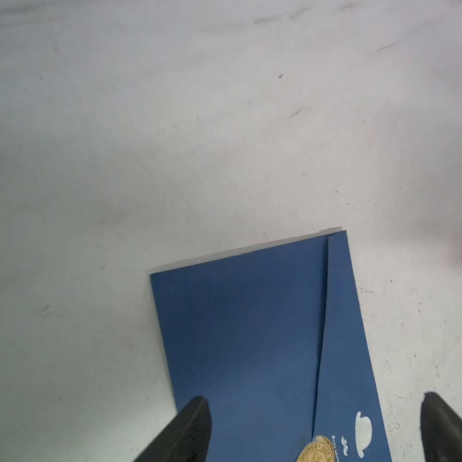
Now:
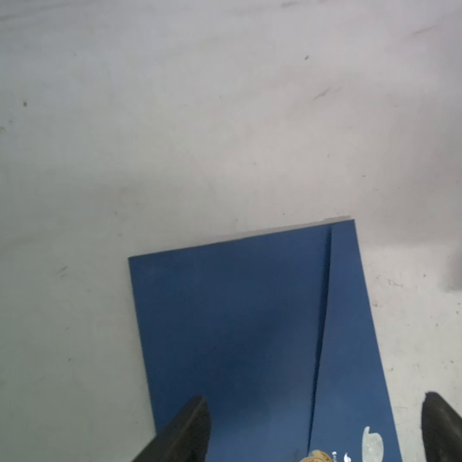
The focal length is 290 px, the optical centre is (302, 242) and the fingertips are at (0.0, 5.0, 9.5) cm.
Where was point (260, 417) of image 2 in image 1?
[268, 413]
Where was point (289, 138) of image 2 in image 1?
[267, 158]
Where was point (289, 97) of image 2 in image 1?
[265, 117]
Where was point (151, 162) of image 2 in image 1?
[131, 190]
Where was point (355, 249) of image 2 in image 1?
[347, 258]
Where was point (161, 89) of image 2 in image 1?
[136, 113]
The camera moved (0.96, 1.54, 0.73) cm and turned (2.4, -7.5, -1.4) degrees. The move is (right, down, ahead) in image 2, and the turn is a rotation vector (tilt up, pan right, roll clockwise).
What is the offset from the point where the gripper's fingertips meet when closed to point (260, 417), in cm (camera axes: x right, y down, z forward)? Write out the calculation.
In image 1: (268, 413)
Lens distortion: small, but non-square pixels can throw off triangulation
Depth ≈ 12.9 cm
Right of the camera ≈ -1.9 cm
Down from the camera ≈ 7.3 cm
Offset = (right, down, depth) - fingertips = (-1.9, 7.3, 12.9) - (0.0, 5.0, 9.5) = (-1.9, 2.3, 3.4) cm
Between the fingers? no
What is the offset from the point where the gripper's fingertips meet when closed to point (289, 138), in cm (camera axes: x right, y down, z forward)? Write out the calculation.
In image 1: (267, 158)
Lens distortion: small
Without the rotation = (267, 158) rotated by (-2.4, 7.5, 1.4) degrees = (307, 171)
Parallax in y = 171 - 138 = 33 px
Pixels from centre = 171 - 242 = -71 px
Depth = (focal length * move down - pixels from centre * move ahead) / parallax = (290 * 1.54 - (-71) * 0.73) / 33 = (446.6 - (-51.83)) / 33 = 498.43 / 33 = 15.1 cm
Right of the camera ≈ -0.7 cm
Down from the camera ≈ -5.1 cm
Offset = (right, down, depth) - fingertips = (-0.7, -5.1, 15.1) - (0.0, 5.0, 9.5) = (-0.7, -10.1, 5.6) cm
Between the fingers? no
